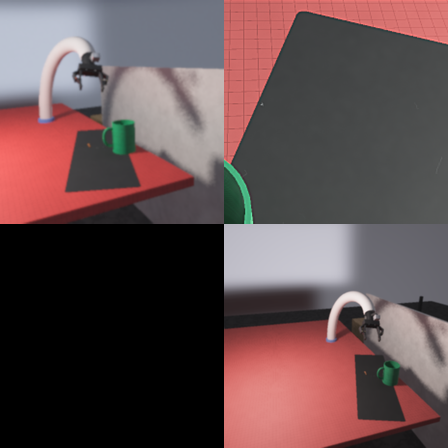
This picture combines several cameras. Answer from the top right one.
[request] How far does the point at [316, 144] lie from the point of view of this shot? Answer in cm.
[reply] I'd say 39.1 cm.
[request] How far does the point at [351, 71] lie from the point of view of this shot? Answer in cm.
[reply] I'd say 44.3 cm.
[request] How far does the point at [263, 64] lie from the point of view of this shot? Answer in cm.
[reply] I'd say 43.9 cm.
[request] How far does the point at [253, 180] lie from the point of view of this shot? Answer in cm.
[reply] I'd say 36.6 cm.
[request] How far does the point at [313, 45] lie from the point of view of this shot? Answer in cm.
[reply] I'd say 45.9 cm.
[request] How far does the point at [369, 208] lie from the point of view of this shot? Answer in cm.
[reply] I'd say 36.0 cm.
